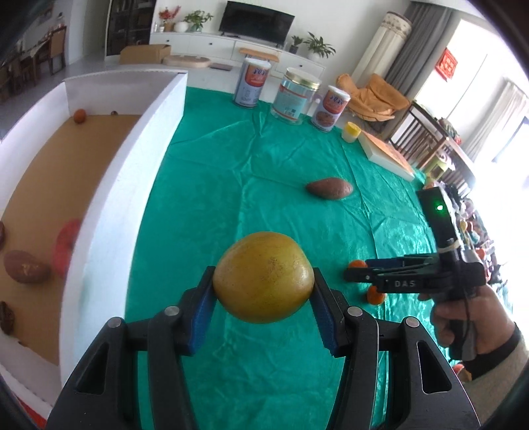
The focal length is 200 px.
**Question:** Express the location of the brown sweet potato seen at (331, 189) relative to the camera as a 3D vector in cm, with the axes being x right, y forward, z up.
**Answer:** (11.4, 31.8, 4.9)

